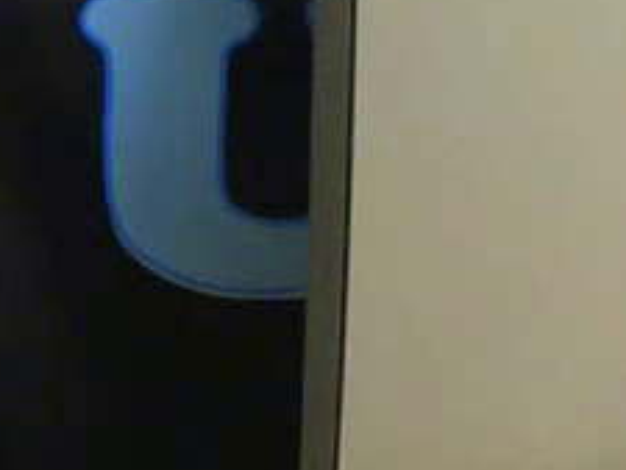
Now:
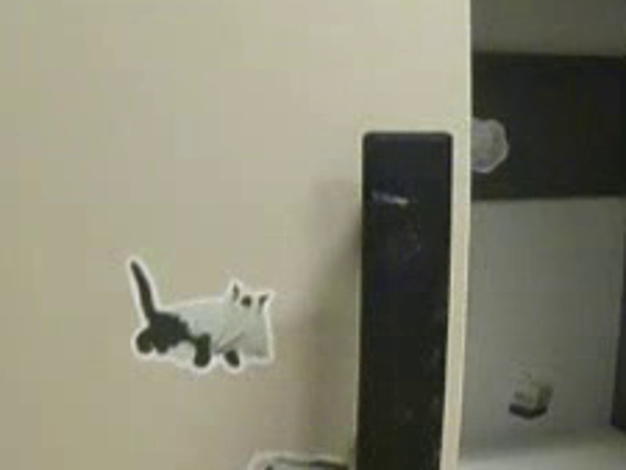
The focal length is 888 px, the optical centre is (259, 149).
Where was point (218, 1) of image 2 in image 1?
out of view
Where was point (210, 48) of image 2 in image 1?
out of view
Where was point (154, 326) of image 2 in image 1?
out of view
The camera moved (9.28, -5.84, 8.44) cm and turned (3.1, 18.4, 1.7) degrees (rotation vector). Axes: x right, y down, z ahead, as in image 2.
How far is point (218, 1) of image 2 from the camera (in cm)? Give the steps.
Match in image 1: out of view, so can't triangulate
Depth: about 30.7 cm
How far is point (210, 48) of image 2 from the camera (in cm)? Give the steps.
Match in image 1: out of view, so can't triangulate
Depth: about 30.7 cm
